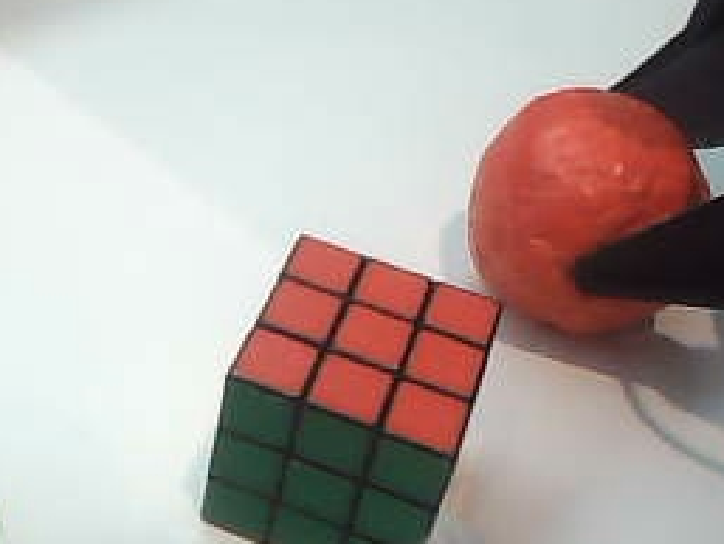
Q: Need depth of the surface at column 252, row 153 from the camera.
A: About 0.454 m
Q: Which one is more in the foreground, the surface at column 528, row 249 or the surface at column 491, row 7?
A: The surface at column 528, row 249
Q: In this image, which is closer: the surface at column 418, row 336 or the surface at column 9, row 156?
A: The surface at column 418, row 336
